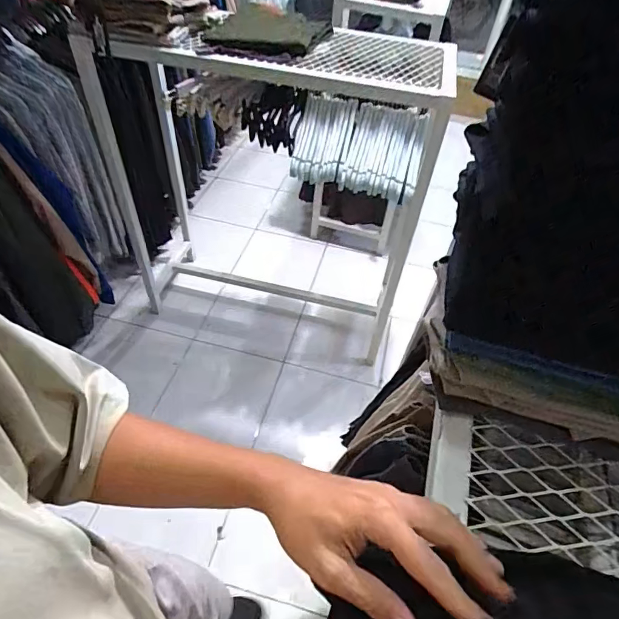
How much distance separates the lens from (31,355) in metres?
0.319

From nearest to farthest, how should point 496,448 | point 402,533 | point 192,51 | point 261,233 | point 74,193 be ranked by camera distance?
point 402,533, point 496,448, point 192,51, point 74,193, point 261,233

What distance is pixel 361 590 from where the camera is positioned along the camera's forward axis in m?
0.283

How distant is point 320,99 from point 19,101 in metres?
0.865

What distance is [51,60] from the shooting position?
4.248 feet

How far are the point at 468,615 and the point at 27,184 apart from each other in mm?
1415

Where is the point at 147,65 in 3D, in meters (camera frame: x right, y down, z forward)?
(-0.433, -0.654, 1.167)

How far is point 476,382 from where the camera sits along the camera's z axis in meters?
0.443

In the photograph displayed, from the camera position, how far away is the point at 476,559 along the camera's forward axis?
296mm

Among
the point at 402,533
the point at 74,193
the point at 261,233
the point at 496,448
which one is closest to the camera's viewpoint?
the point at 402,533

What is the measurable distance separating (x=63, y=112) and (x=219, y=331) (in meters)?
0.952

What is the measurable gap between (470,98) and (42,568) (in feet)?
3.820

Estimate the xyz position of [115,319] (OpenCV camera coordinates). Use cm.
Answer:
(-82.2, 4.2, 184.9)

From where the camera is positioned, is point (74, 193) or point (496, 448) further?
point (74, 193)

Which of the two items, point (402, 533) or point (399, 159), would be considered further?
point (399, 159)

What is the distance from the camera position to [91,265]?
4.921 ft

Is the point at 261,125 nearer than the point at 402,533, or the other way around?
the point at 402,533

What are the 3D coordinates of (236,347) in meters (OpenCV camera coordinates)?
(-0.305, 0.160, 1.835)

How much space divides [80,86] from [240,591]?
5.072 ft

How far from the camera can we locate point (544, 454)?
0.439m

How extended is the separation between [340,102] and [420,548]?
3.969 feet

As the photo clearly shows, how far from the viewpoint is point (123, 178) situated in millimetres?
1600

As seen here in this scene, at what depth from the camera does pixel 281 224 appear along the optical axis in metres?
2.536
